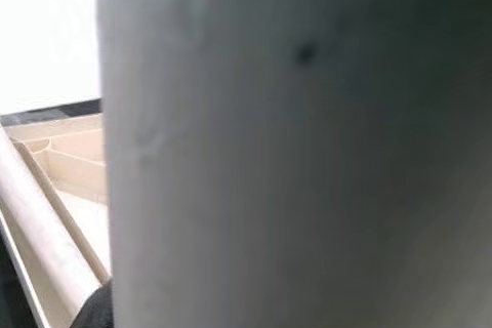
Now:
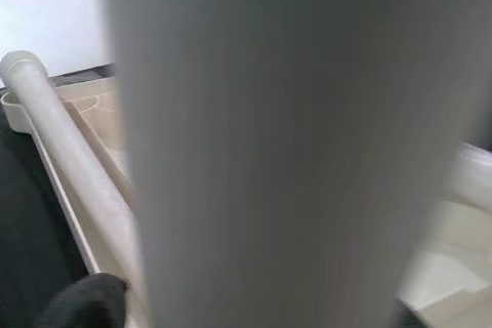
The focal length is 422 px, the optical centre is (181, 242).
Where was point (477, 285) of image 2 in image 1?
out of view
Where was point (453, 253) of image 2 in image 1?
hidden
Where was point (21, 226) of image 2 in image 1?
out of view
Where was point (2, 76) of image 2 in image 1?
out of view
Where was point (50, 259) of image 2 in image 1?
out of view
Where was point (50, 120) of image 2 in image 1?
out of view
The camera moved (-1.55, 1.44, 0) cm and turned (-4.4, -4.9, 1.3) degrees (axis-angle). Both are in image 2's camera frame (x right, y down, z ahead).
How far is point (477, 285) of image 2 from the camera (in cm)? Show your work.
Same point in image 1: out of view, so can't triangulate
Depth by eye ≈ 29.4 cm
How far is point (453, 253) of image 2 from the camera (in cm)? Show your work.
Same point in image 1: hidden, so can't triangulate
Depth by eye ≈ 30.9 cm
